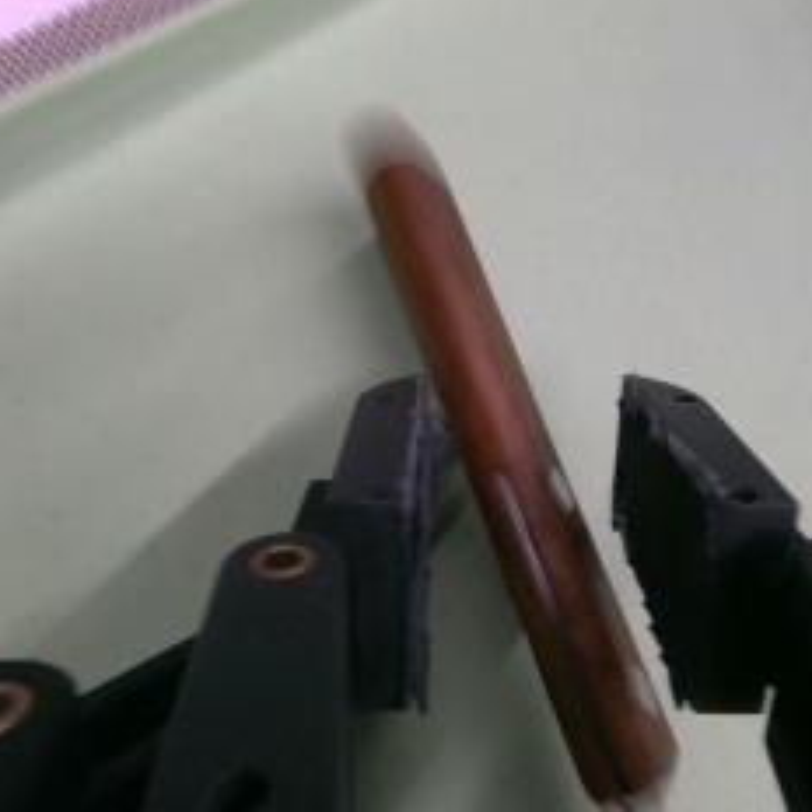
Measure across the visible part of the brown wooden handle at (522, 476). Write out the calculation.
Real size ≈ 1.1 cm
Edge pixels: (476, 495), (557, 463)
Size in pixels = √((557 - 476)² + (495 - 463)²) = 87 px
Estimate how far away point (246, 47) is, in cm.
14.2
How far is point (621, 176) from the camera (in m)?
0.164
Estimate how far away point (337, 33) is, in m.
0.155
